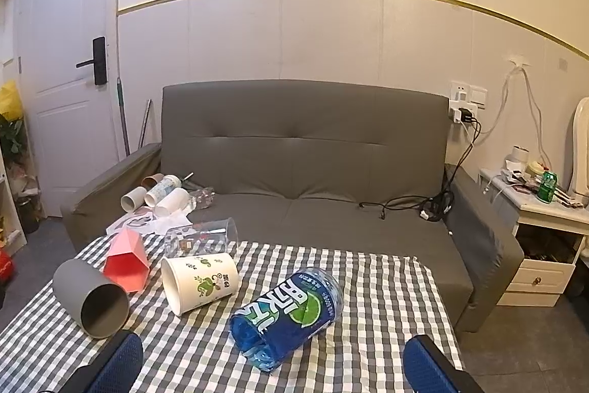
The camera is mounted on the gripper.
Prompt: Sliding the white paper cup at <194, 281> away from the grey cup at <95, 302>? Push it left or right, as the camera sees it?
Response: Right.

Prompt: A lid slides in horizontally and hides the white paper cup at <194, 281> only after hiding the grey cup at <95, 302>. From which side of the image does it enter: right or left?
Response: Left.

